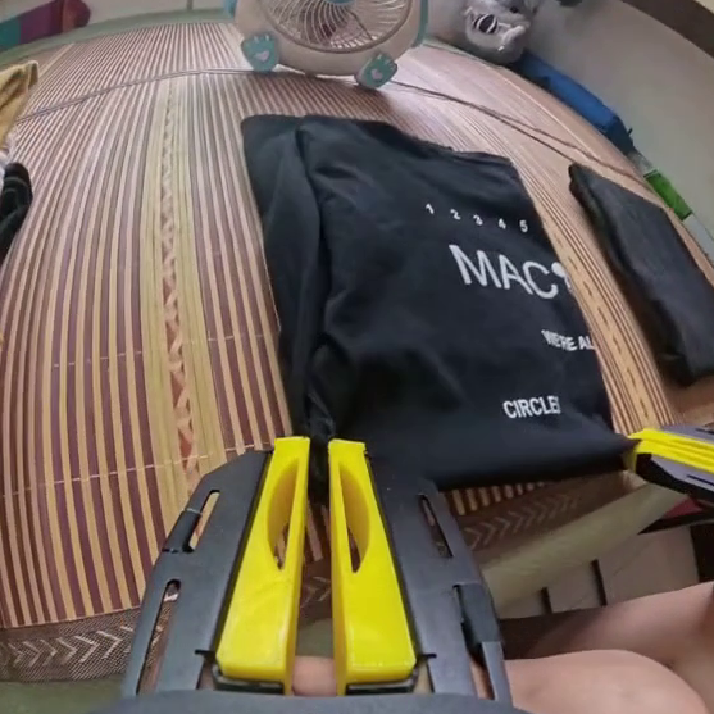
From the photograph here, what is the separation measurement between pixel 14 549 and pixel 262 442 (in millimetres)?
166

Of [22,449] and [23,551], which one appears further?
[22,449]

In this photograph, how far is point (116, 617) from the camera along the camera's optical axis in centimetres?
12.7

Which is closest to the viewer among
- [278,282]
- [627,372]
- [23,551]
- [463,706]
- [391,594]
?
[463,706]

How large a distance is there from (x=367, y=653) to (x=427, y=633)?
1.3 cm

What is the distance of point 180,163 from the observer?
1.014ft

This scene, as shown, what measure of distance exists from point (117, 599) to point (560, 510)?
31.2cm

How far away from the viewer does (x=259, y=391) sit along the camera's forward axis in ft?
0.719

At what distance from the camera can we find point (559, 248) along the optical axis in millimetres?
425

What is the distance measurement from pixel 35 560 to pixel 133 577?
2.43 inches

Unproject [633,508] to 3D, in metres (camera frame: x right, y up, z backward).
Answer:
(0.287, -0.128, -0.284)

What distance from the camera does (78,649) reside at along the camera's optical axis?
0.107 metres

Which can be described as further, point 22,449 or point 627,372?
point 627,372

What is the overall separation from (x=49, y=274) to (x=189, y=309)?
12.1 cm

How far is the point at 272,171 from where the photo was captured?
0.300 meters

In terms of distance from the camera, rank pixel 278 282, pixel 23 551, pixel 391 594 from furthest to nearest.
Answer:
pixel 278 282, pixel 23 551, pixel 391 594

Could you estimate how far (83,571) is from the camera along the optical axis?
132mm

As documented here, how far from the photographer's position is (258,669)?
46mm

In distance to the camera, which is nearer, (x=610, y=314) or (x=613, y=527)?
(x=613, y=527)

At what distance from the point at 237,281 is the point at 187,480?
0.473 ft

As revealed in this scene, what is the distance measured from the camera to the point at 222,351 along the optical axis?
223mm

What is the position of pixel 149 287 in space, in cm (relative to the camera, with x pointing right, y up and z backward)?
(-14.1, 5.6, -23.0)

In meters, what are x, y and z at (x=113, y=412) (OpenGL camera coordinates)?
(-0.143, -0.025, -0.182)
